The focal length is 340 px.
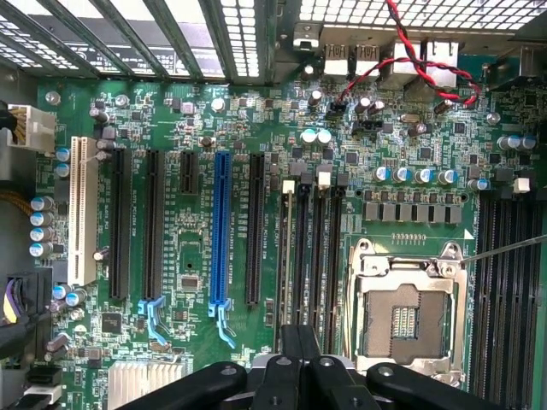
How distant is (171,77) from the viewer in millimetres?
202

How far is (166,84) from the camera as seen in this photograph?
0.206 m

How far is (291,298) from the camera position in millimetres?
209

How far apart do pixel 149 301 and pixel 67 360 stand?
0.223 feet

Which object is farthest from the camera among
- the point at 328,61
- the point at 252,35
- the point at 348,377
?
the point at 328,61

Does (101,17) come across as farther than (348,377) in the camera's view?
Yes

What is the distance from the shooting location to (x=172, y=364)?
0.207 meters

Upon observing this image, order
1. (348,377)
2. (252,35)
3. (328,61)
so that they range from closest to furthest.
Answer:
(348,377) → (252,35) → (328,61)

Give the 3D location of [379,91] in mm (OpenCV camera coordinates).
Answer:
(67, -73, 208)

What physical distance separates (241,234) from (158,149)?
0.241 feet

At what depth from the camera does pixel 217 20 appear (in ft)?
0.434

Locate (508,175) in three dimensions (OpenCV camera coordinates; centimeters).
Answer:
(14.5, -2.1, 20.4)

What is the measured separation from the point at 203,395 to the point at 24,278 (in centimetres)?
15.7

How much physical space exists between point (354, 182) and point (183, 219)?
10.8cm

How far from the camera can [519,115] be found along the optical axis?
0.210 meters

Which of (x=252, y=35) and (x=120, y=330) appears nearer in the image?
(x=252, y=35)

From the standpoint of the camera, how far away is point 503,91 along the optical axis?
8.25 inches

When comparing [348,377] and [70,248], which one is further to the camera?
[70,248]

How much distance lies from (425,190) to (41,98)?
243 mm

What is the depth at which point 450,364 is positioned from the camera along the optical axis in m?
0.210

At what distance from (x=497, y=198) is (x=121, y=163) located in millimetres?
221

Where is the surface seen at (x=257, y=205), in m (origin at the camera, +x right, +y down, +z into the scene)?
(-0.009, -0.002, 0.205)

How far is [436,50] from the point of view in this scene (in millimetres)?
177
